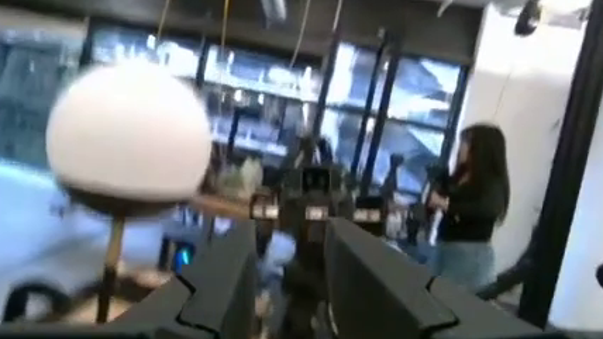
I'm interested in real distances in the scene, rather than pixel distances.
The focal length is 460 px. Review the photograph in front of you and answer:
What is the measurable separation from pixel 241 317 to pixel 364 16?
4.912 m

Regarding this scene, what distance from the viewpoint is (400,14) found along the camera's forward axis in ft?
15.384

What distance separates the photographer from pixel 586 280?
13.199ft

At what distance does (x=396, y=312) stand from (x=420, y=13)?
16.486 feet

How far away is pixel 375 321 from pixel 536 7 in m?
5.074

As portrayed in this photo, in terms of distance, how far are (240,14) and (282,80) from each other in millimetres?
818

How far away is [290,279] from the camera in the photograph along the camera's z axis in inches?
30.97

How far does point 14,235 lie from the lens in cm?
341.8

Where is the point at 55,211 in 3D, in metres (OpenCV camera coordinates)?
(-2.464, 0.425, 4.331)

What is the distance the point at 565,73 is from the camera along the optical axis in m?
4.465

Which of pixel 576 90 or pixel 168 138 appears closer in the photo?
pixel 168 138

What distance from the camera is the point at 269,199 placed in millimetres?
653

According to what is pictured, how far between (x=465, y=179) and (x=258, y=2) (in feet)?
9.751

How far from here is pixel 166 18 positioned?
15.067 ft

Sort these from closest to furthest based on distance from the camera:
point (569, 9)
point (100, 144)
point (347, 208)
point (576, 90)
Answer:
point (100, 144)
point (347, 208)
point (576, 90)
point (569, 9)

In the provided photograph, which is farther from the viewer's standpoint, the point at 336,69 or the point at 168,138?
the point at 336,69

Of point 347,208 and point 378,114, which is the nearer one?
point 347,208

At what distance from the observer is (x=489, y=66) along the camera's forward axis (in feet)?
14.896

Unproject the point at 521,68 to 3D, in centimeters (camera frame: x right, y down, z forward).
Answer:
(206.2, -96.0, 450.7)

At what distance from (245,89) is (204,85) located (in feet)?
1.410

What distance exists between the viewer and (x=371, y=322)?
78 millimetres

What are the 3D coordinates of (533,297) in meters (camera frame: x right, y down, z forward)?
(0.362, 0.202, 0.761)

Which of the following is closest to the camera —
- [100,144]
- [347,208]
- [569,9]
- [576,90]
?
[100,144]
